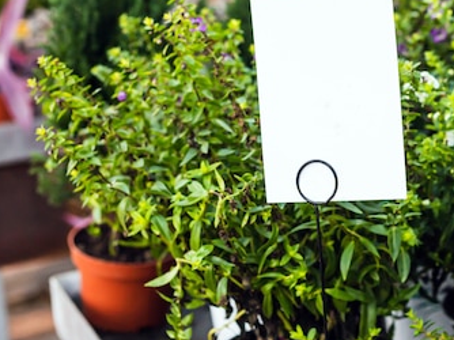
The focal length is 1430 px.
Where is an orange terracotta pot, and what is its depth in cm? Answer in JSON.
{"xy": [117, 291], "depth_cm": 169.9}
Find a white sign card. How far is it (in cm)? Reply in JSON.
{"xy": [329, 91], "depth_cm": 125.9}
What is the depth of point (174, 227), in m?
1.374
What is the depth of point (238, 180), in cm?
137.3
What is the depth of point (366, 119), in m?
1.256
